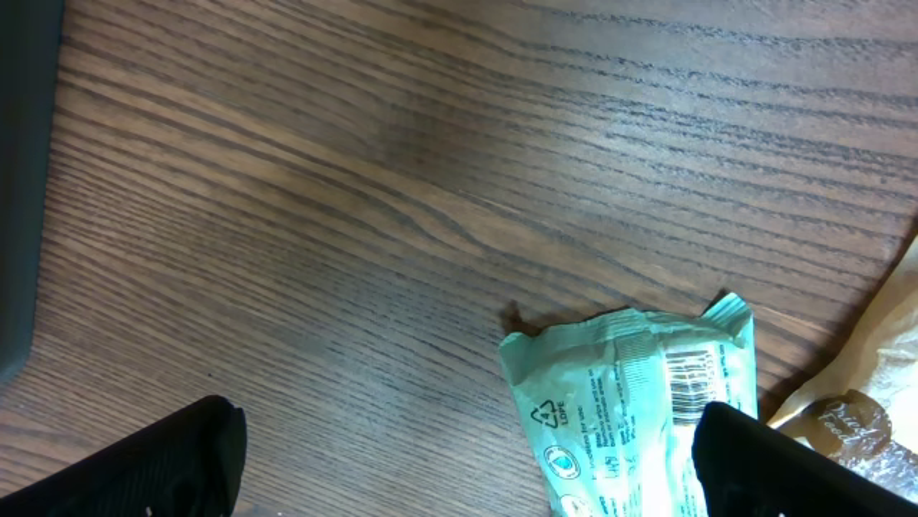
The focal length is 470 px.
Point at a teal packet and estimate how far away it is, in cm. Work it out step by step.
Pixel: (617, 378)
Endpoints: (525, 432), (755, 399)
Size in pixels = sqrt((755 - 525)^2 + (432 - 399)^2) = 232 px
Actual size ≈ 7.3 cm
Distance = focal length * actual size / size in pixels = 470 * 7.3 / 232 = 14.8 cm
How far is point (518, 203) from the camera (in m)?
0.15
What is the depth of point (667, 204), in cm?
14.9
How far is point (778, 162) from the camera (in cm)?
14.2
